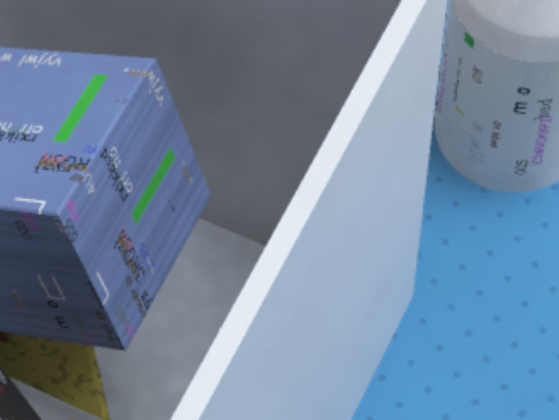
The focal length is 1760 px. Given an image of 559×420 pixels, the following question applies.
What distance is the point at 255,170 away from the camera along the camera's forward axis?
66.0 cm

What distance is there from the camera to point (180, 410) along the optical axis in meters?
0.439

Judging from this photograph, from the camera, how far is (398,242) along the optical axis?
2.024 ft

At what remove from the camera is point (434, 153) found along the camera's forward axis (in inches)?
28.83

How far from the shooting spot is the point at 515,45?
2.081 feet

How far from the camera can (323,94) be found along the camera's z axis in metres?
0.593

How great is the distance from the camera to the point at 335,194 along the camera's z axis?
0.487m
